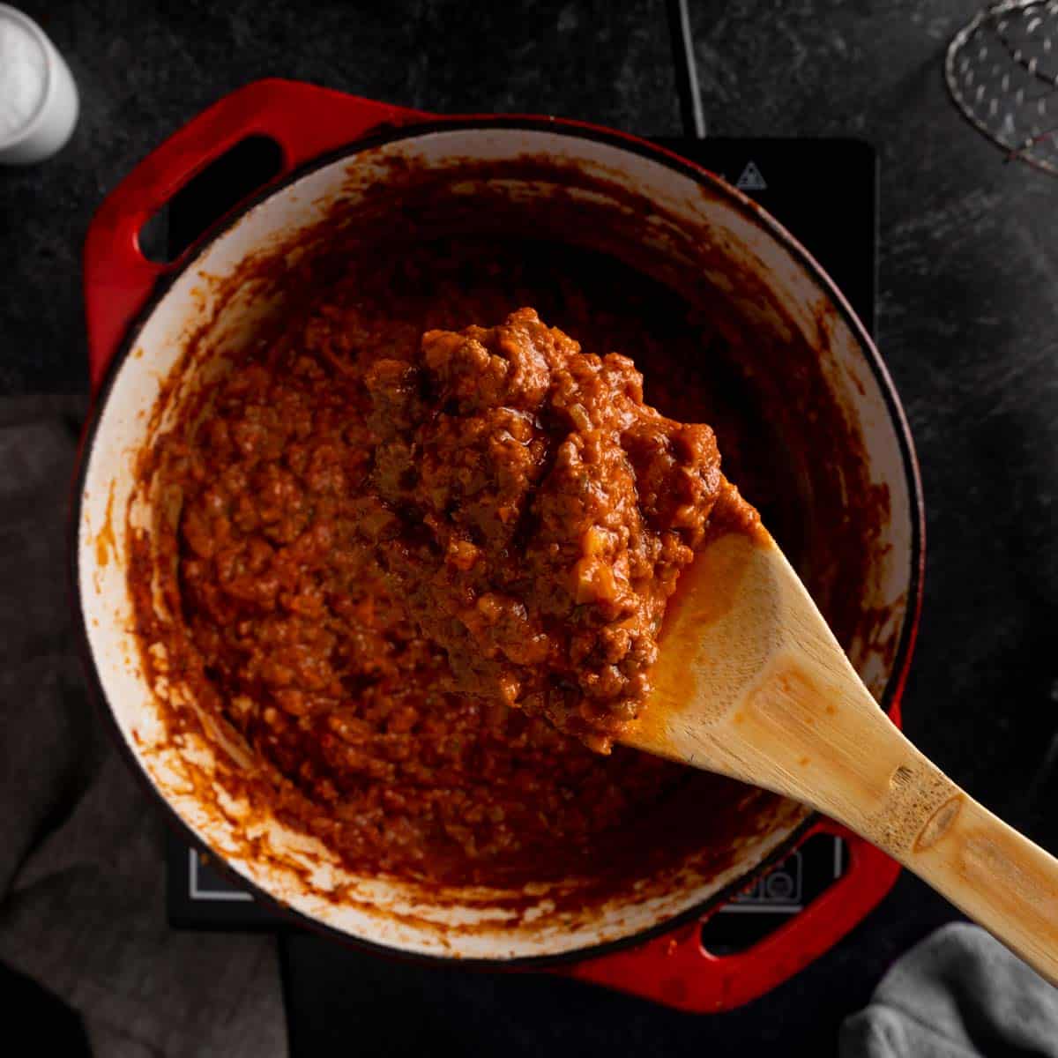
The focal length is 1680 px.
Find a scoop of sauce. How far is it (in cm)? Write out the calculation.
Position in the image: (535, 515)
Opposite edges: (465, 328), (608, 750)
Apparent span = √((608 − 465)² + (750 − 328)²) = 446 px
Real span ≈ 12.5 cm
Depth = focal length × real span ÷ apparent span = 1680 × 12.5 ÷ 446 = 47.1 cm
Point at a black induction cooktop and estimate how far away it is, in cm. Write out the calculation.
Position in the image: (826, 233)
Opposite edges: (293, 925), (750, 144)
Apparent span = √((750 − 293)² + (925 − 144)²) = 905 px
Real span ≈ 31.5 cm
Depth = focal length × real span ÷ apparent span = 1680 × 31.5 ÷ 905 = 58.5 cm
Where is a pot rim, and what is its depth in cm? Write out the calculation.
Position in the image: (575, 133)
Opposite edges: (219, 863), (752, 203)
Apparent span = √((752 − 219)² + (863 − 203)²) = 848 px
Real span ≈ 27.2 cm
Depth = focal length × real span ÷ apparent span = 1680 × 27.2 ÷ 848 = 53.9 cm
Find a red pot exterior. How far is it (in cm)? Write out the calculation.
Position in the image: (134, 289)
Opposite edges: (179, 130), (794, 968)
Apparent span = √((794 − 179)² + (968 − 130)²) = 1039 px
Real span ≈ 33.9 cm
Depth = focal length × real span ÷ apparent span = 1680 × 33.9 ÷ 1039 = 54.8 cm
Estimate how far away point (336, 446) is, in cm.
59.1
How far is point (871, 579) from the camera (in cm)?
56.4
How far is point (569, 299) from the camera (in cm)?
60.8
